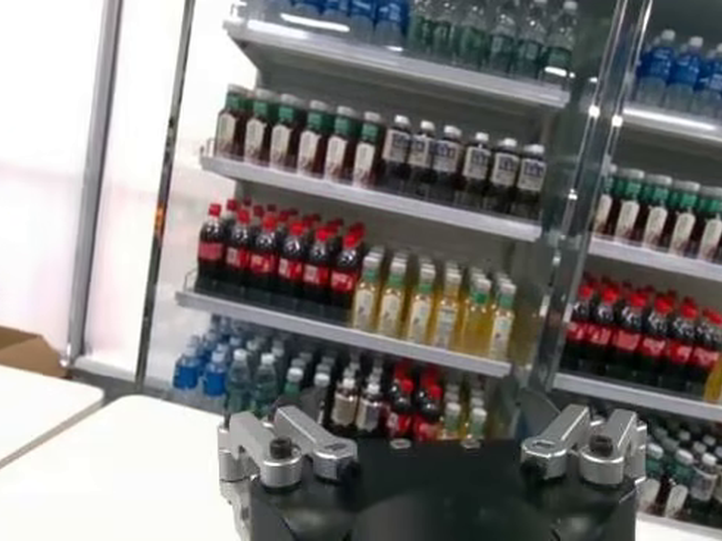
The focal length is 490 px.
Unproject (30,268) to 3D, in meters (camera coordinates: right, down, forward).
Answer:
(-1.301, -0.008, 2.000)

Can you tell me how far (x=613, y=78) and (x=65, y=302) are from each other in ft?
6.75

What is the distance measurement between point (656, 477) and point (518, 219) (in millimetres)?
769

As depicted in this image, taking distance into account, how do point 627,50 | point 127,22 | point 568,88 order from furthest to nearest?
point 127,22, point 568,88, point 627,50

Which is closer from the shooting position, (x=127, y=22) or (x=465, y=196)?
(x=465, y=196)

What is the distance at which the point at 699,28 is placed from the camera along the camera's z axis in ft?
4.13

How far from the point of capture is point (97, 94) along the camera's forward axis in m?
1.86

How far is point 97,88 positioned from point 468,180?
1.46m

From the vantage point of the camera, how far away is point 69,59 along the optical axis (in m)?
1.87

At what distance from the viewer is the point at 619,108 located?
3.433 feet

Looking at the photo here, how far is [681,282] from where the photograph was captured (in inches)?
56.38

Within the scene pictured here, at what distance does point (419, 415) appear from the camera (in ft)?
4.14

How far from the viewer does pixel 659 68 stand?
118.4cm

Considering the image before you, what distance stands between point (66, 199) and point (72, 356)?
2.049ft

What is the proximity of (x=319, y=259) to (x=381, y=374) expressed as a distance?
1.262 feet

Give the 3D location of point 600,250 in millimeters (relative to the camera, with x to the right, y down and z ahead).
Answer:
(607, -50, 1183)

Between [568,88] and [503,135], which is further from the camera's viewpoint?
[503,135]

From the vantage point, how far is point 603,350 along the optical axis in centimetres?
121.8

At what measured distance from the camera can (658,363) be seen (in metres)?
1.21

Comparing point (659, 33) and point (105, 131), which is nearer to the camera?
point (659, 33)

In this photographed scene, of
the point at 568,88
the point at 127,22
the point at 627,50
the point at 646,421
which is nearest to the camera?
the point at 627,50

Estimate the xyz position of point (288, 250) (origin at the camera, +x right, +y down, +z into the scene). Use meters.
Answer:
(-0.181, -0.050, 1.261)

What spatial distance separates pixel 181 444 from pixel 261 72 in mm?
1331
